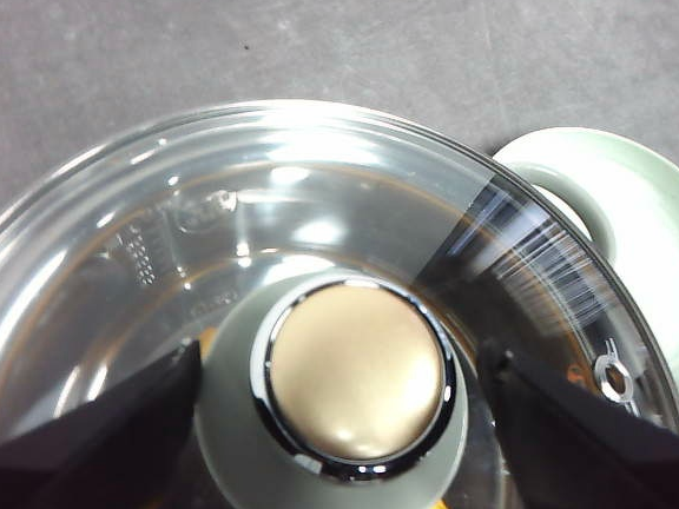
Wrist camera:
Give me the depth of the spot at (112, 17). about 15.9 inches
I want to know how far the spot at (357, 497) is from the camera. about 4.8 inches
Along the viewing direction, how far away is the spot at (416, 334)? about 5.1 inches
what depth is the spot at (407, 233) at about 9.2 inches
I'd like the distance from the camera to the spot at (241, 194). about 8.9 inches
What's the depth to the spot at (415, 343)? about 5.0 inches
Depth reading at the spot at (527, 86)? about 17.6 inches
